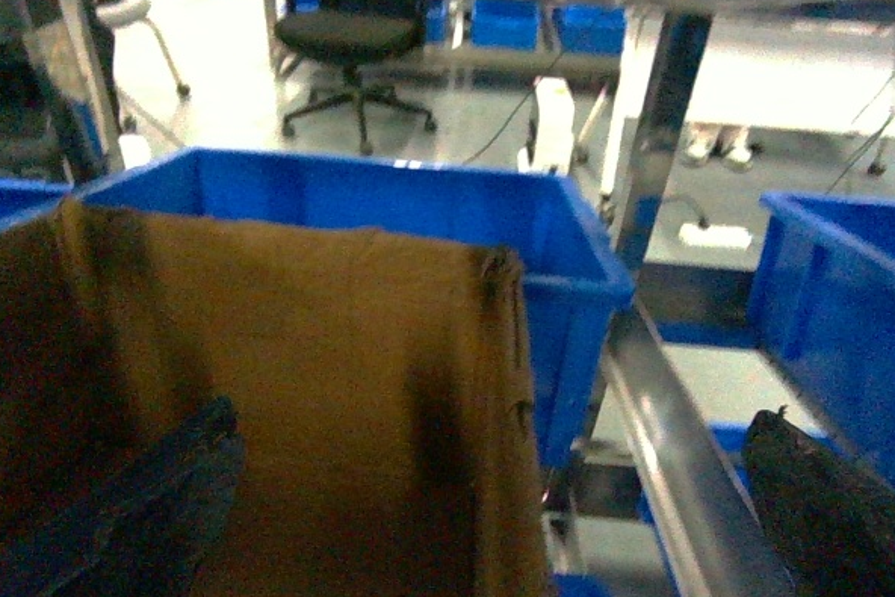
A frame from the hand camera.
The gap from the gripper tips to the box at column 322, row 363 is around 31.9 cm.
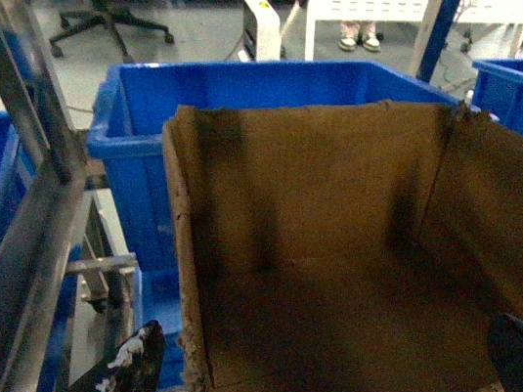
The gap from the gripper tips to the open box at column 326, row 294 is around 35.2 cm.
